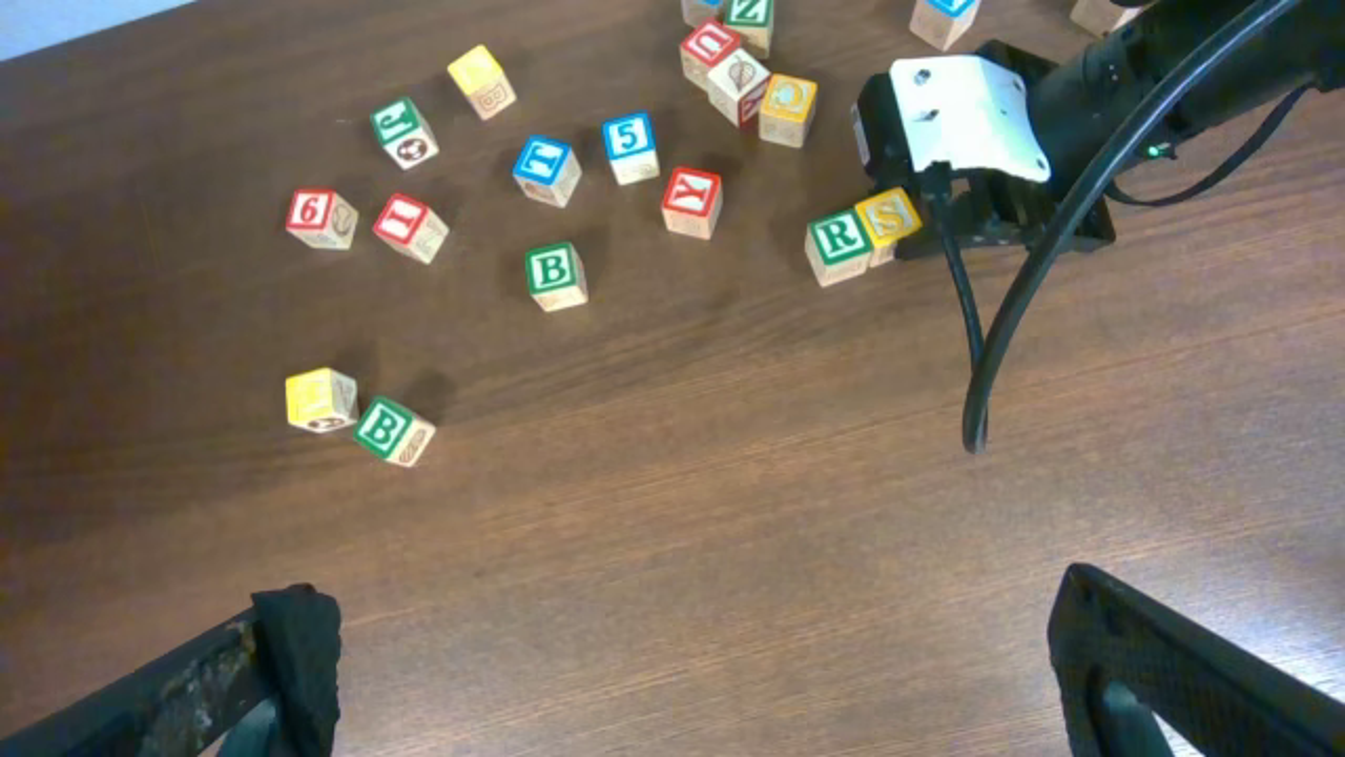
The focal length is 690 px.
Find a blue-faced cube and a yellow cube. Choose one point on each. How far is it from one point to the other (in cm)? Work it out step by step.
Blue-faced cube: at (549, 171), depth ~ 43.9 cm
Yellow cube: at (890, 219), depth ~ 39.9 cm
Difference across the image ~ 21.0 cm
Depth difference = 43.9 - 39.9 = 4.0 cm
Total distance = sqrt(difference across the image**2 + depth difference**2) = sqrt(21.0**2 + 4.0**2) = 21.4 cm
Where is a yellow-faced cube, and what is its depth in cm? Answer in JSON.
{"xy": [320, 390], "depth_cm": 41.7}
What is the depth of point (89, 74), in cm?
55.6
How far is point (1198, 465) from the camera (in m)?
0.372
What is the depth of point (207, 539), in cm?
43.6
